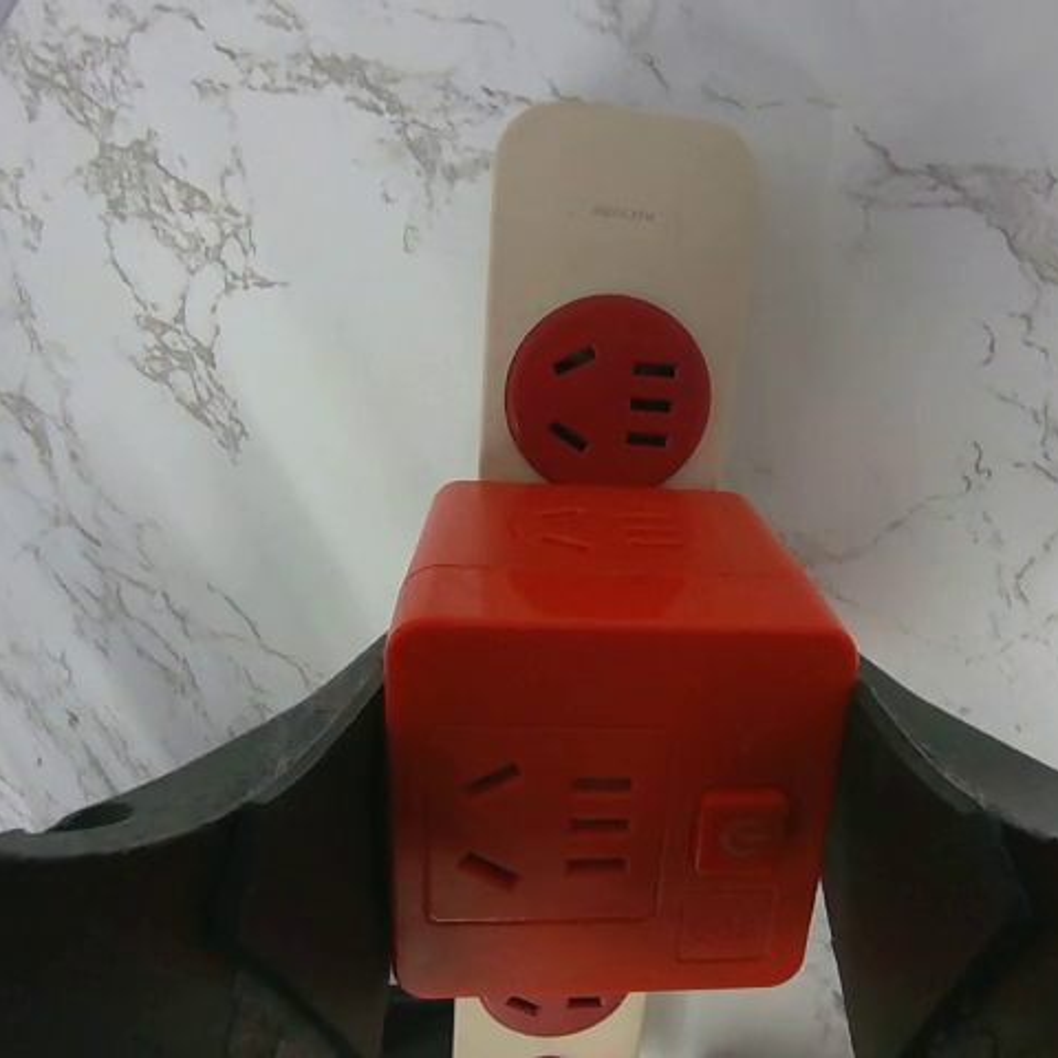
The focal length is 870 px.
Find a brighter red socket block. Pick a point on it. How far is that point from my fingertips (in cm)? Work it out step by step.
Where the fingertips would meet: at (615, 651), depth ≈ 14.9 cm
Brighter red socket block: at (622, 673), depth ≈ 10.9 cm
Forward = object depth - fingertip depth = 10.9 - 14.9 = -4.0 cm
Right of the fingertips ≈ 0.1 cm
Down from the fingertips ≈ -0.3 cm
Total distance = √(forward² + right² + down²) = √((-4.0)² + 0.1² + (-0.3)²) = 4.0 cm
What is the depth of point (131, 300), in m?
0.252
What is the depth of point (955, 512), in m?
0.171
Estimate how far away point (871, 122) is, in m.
0.159
